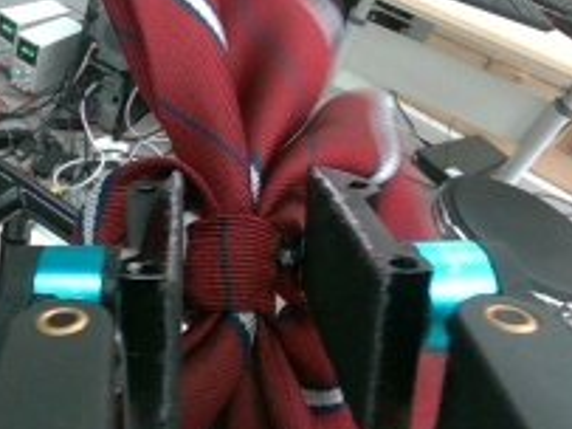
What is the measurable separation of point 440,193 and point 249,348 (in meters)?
1.068

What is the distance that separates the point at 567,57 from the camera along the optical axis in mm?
1247

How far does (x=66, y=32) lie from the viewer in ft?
5.109

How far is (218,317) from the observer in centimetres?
10.6

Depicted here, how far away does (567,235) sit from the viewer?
1181 mm

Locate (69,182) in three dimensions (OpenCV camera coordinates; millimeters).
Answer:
(-498, -74, 1348)

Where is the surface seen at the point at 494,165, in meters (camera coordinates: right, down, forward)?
(0.689, -0.169, 2.208)

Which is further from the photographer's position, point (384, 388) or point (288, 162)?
point (288, 162)

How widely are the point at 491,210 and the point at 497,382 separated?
3.715 ft

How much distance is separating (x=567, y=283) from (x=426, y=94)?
826 mm

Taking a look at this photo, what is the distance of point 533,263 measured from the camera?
3.490 ft

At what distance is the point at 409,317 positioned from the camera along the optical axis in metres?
0.076

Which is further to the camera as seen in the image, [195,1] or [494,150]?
[494,150]

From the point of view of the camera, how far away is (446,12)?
1.186m

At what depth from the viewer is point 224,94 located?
3.94 inches

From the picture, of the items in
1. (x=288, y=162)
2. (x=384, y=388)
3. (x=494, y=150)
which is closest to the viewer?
(x=384, y=388)

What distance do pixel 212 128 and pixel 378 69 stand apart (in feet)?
5.522

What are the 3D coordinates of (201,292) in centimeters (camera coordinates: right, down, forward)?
(-1.4, 1.3, 10.2)

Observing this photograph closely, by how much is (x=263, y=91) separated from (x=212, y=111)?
0.013m

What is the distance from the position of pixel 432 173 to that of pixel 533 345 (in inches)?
81.19

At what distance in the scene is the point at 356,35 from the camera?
1.625 m

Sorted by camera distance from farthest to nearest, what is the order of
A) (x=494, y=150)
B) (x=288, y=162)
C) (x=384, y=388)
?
1. (x=494, y=150)
2. (x=288, y=162)
3. (x=384, y=388)
